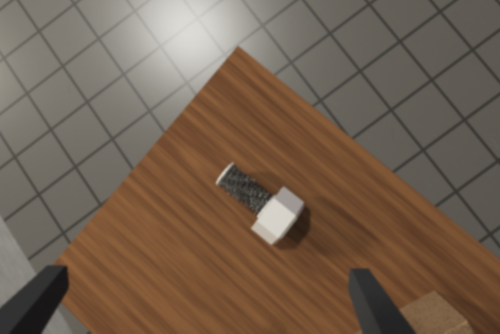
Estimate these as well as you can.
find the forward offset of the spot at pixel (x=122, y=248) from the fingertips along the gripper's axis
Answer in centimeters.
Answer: 16.5
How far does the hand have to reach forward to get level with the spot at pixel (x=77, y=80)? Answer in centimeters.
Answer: 21.3
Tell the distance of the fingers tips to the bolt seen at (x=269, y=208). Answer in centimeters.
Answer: 14.4
